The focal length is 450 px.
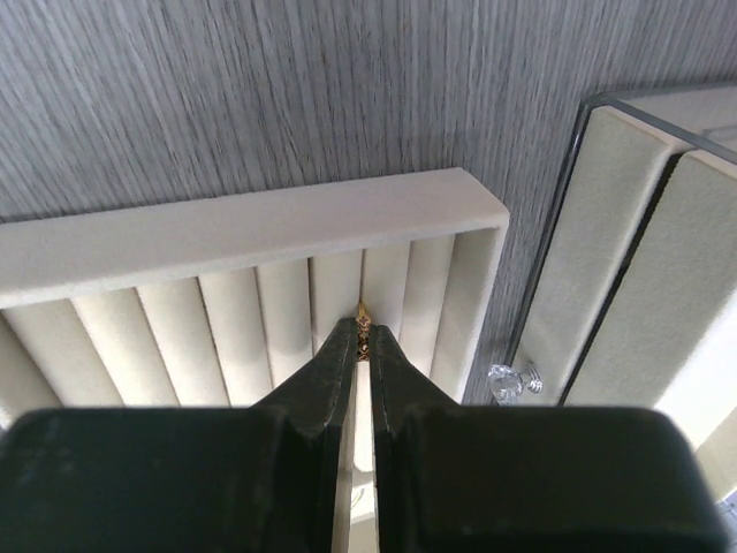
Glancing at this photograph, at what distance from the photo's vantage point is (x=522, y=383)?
0.627ft

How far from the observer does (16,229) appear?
0.343ft

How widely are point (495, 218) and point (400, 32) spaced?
0.052m

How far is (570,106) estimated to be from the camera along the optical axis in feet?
0.459

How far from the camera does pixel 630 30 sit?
13.0cm

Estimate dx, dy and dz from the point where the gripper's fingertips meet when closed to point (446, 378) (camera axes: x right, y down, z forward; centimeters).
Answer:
(3.2, 2.1, 2.2)

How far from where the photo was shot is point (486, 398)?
9.30 inches

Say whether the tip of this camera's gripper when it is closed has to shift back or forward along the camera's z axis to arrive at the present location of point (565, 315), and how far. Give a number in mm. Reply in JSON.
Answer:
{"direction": "forward", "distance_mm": 18}

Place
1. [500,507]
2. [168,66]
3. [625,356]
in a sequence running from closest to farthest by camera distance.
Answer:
[500,507] < [168,66] < [625,356]

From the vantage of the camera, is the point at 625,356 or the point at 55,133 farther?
the point at 625,356

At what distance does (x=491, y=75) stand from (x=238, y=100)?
6.9 centimetres

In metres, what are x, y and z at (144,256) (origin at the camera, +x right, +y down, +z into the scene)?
(-0.050, -0.004, 0.099)

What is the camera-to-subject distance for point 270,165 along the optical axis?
120mm

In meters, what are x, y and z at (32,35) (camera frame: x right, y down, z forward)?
(-0.066, -0.047, 0.088)

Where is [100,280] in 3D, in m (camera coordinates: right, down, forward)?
(-0.056, 0.001, 0.094)

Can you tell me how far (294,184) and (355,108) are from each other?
0.026 m

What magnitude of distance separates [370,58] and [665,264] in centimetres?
9.7

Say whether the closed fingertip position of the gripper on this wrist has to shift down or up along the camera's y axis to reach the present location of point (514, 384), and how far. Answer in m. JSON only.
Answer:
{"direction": "down", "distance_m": 0.028}

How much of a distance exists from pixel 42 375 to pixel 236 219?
2.98 inches

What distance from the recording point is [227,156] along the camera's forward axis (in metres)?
0.115

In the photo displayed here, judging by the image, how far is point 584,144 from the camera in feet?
0.469

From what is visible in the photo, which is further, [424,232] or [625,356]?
[625,356]

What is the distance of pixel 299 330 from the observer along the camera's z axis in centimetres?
14.8

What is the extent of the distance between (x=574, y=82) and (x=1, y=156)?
151 mm

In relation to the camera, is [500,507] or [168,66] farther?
[168,66]

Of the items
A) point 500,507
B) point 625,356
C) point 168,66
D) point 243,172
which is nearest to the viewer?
point 500,507

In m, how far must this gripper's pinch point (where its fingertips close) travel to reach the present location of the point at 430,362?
0.042
